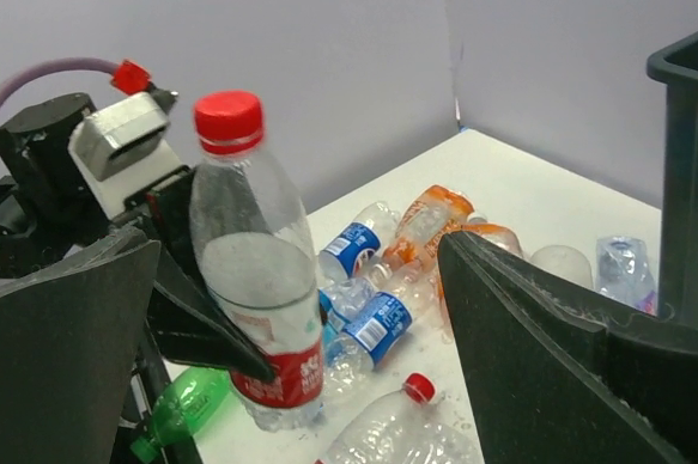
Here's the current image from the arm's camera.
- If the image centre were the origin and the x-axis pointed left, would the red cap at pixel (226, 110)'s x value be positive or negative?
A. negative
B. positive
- B
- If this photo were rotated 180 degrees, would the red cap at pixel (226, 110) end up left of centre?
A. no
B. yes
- A
